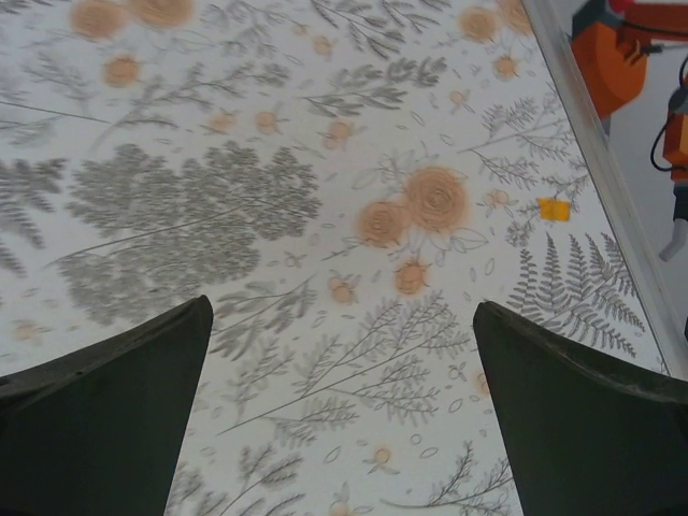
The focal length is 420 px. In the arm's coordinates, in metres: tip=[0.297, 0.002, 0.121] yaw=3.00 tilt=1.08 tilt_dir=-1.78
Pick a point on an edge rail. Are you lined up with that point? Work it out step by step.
Edge rail: pixel (602, 183)
Going straight down, the gripper lands at: (319, 323)
Error right in the image ≈ 0.207 m
Error up in the image ≈ 0.105 m
Image right, in the arm's axes = (cos(yaw), sin(yaw)) = (cos(3.00), sin(3.00)) = (-0.990, 0.141)
Image up, in the arm's axes = (-sin(yaw), cos(yaw)) = (-0.141, -0.990)
Move = error right × image right + error up × image up = 0.207 × (-0.990, 0.141) + 0.105 × (-0.141, -0.990) = (-0.220, -0.075) m
Target = tip + move = (0.297, 0.002) + (-0.220, -0.075) = (0.077, -0.073) m
Distance to move = √((-0.220)² + (-0.075)²) = 0.232 m
Lined up (within 0.02 m)? 0.232 ≥ 0.02, so no
